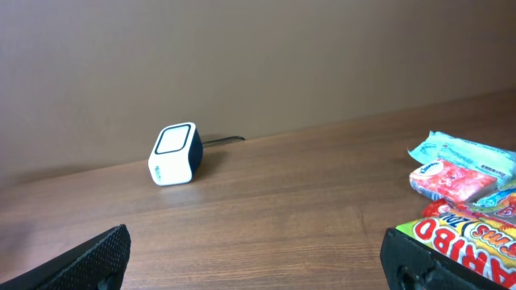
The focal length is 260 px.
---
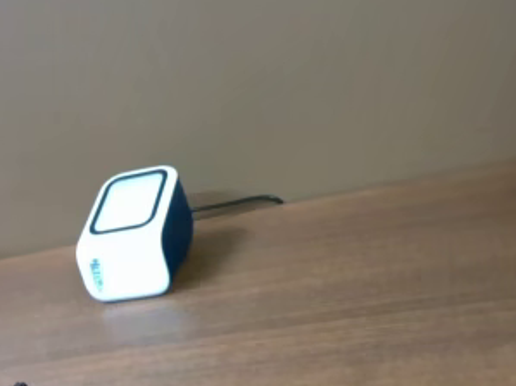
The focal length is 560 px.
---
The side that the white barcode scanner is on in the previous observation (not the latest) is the left.
